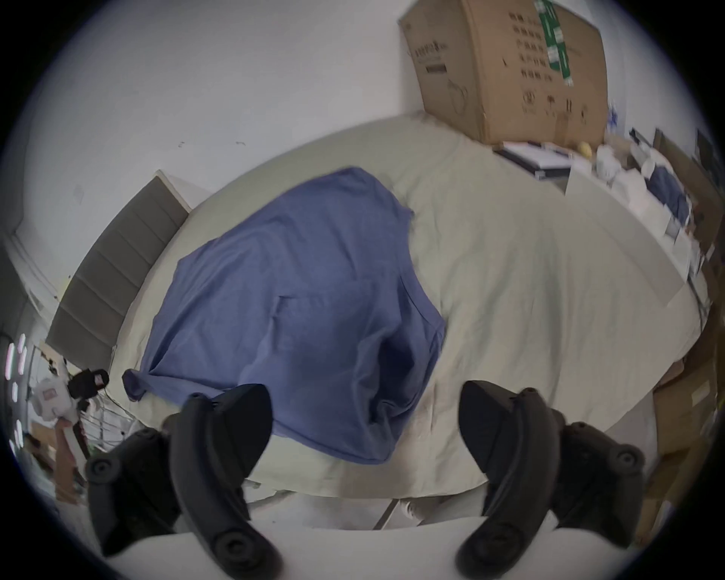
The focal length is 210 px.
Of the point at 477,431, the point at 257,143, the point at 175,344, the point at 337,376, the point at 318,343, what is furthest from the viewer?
the point at 257,143

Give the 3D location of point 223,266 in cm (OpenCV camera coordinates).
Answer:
(-28.8, -5.0, 38.7)

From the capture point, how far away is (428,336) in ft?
0.66

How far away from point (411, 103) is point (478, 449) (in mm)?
1185

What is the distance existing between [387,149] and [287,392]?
0.60 meters

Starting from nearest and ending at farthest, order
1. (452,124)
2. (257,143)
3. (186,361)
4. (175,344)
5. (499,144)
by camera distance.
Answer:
(186,361) → (175,344) → (499,144) → (452,124) → (257,143)

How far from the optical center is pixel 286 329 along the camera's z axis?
0.26 metres

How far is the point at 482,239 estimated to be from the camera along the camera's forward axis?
25.2 cm

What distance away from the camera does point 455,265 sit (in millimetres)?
243

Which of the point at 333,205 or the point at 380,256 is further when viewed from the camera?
the point at 333,205

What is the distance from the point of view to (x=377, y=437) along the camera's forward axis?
0.15 m

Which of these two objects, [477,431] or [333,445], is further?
[333,445]

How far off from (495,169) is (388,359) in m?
0.42

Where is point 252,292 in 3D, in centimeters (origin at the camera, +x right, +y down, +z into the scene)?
(-17.5, 0.4, 31.7)

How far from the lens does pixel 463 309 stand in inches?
8.26

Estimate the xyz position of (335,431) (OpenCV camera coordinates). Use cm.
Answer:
(-2.5, 13.0, 17.0)

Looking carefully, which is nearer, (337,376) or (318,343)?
(337,376)

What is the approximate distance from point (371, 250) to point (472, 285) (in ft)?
0.45

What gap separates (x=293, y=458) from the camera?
0.17 metres

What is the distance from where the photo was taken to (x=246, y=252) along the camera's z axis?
38.8 centimetres

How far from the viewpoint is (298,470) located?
0.519 ft

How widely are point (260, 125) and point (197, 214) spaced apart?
55.6 centimetres

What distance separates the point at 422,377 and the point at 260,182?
82.9cm
